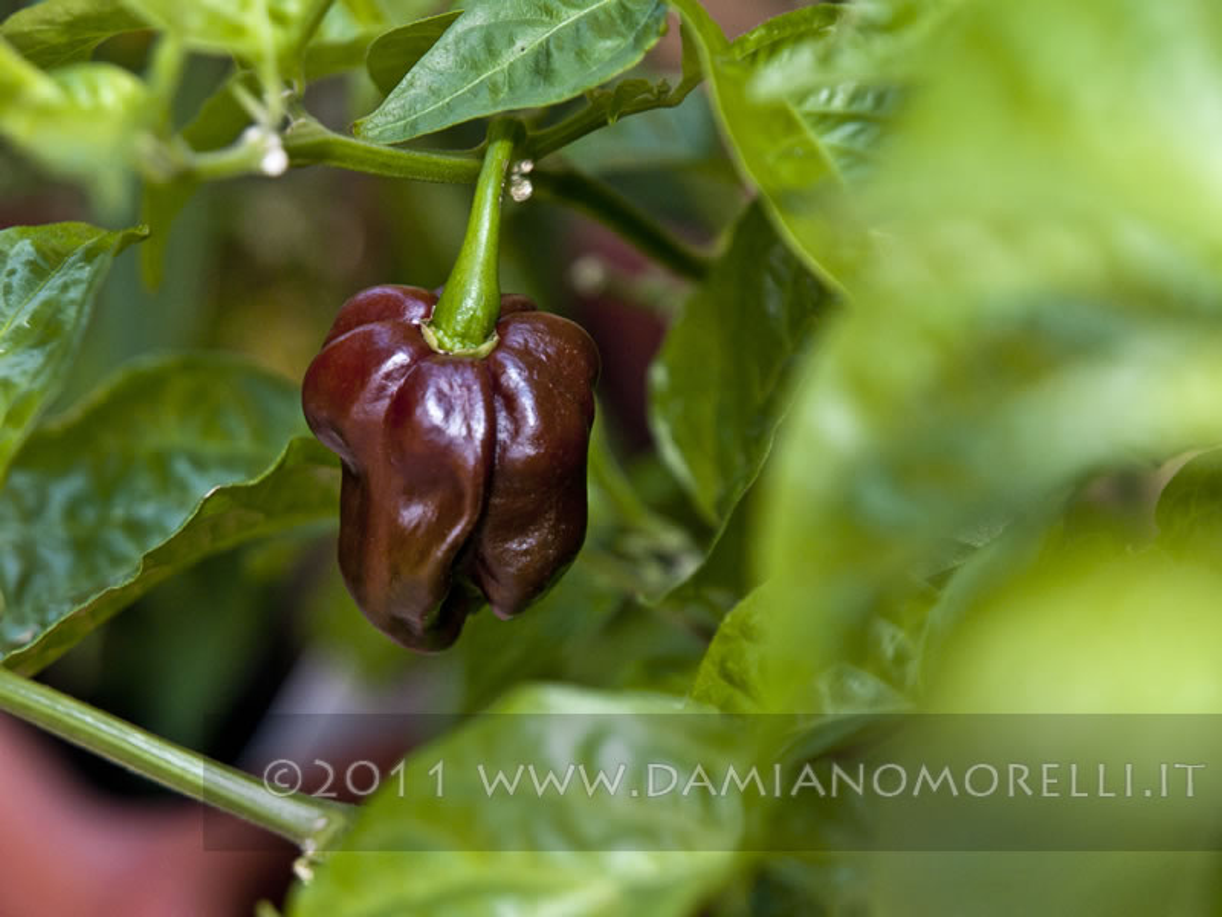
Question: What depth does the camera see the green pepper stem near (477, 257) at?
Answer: 26.0 centimetres

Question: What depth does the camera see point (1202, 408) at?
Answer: 17.6 centimetres

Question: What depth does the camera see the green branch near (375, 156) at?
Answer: 26.1 centimetres

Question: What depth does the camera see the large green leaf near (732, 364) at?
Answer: 31.2 centimetres

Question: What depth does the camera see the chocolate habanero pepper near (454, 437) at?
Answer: 24.8 centimetres

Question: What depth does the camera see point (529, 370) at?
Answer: 25.6 centimetres

